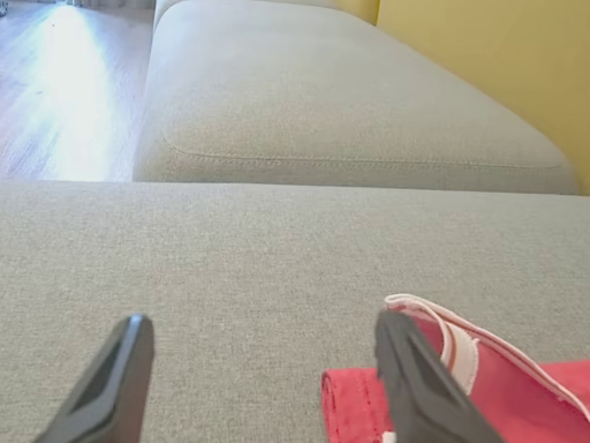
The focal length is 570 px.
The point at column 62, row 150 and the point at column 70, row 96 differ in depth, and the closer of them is the point at column 62, row 150.
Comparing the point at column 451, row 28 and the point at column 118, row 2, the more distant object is the point at column 118, row 2.
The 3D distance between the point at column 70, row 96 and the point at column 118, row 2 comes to 6.4 ft.
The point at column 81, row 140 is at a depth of 5.2 ft.
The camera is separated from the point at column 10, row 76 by 6.7 ft.
